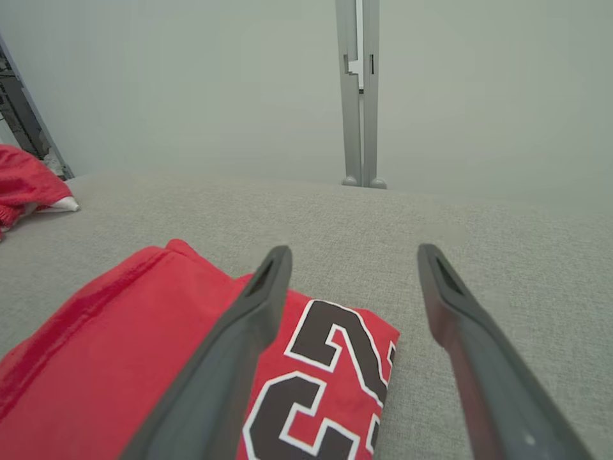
The camera is separated from point (567, 116) by 0.52 m.
The distance from the camera to point (487, 167) is 0.63 m.
The camera is separated from point (239, 403) by 0.07 m.
The range from the camera to point (46, 390) is 0.18 m.
The distance between the lens and point (569, 55) is 0.48 m.
Going straight from point (569, 55) to point (433, 388) covers 0.61 m.
